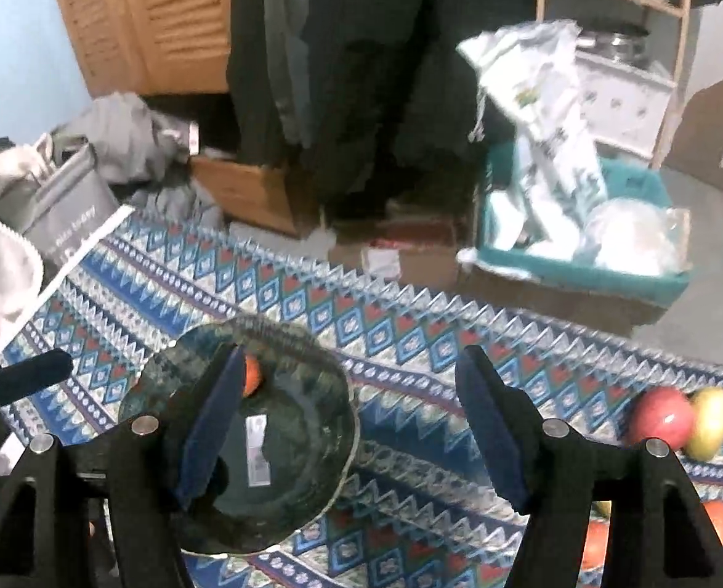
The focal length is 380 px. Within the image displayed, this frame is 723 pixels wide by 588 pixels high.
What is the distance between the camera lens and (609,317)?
509mm

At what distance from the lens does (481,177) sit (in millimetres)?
589

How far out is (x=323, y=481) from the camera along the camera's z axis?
11.08 inches

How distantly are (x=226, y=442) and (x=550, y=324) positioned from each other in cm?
35.4

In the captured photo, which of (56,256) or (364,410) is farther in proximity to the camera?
(56,256)

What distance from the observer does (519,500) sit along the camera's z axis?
6.7 cm

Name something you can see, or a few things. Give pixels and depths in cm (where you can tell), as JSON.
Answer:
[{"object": "smaller orange", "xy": [253, 376]}, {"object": "plate", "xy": [303, 449], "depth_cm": 33.2}]

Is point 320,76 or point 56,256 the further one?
point 56,256

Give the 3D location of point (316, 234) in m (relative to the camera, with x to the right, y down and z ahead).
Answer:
(-0.123, -0.161, 1.019)

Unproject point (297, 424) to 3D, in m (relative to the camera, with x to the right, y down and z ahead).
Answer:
(-0.060, 0.127, 0.349)

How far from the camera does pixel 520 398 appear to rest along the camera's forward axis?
89 mm

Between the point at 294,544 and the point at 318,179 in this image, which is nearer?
the point at 294,544

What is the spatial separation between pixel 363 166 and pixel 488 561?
0.573 metres

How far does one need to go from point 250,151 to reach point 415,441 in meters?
0.601

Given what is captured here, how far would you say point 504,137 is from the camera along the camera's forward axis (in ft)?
1.904

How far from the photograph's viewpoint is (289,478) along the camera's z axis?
314 mm

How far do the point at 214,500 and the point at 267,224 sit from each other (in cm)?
80.0

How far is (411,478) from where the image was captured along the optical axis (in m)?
0.295
